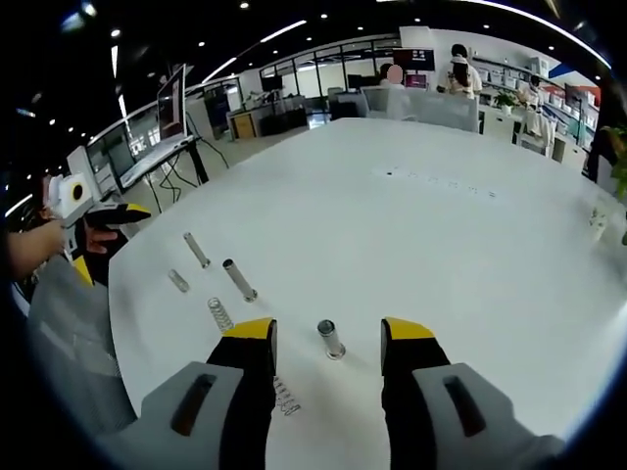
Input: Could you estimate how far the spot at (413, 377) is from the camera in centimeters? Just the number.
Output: 5.4
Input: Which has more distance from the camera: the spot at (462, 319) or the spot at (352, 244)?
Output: spot at (352, 244)
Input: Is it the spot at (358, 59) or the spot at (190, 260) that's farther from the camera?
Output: spot at (358, 59)
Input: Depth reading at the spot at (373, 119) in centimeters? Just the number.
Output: 89.2
